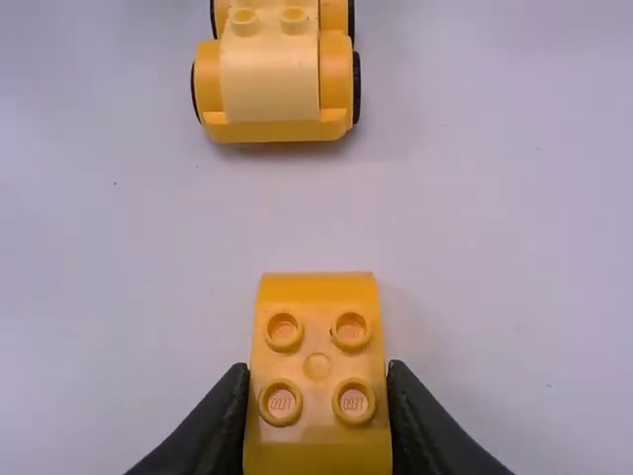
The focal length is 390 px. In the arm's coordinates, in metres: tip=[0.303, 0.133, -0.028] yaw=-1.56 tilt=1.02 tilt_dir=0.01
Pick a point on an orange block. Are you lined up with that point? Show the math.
Orange block: pixel (316, 369)
Spot straight below the gripper: (320, 384)
Offset right in the picture ~ -0.001 m
Offset up in the picture ~ 0.001 m
Picture right, in the arm's axes = (cos(yaw), sin(yaw)) = (cos(-1.56), sin(-1.56)) = (0.011, -1.000)
Picture up, in the arm's axes = (-sin(yaw), cos(yaw)) = (1.000, 0.011)
Move = offset right * picture right + offset up * picture up = -0.001 * (0.011, -1.000) + 0.001 * (1.000, 0.011) = (0.001, 0.001) m
New position = tip + move = (0.303, 0.133) + (0.001, 0.001) = (0.304, 0.134) m
Length of the move = sqrt(0.001**2 + 0.001**2) = 0.001 m
Lined up (within 0.02 m)? 0.001 < 0.02, so yes
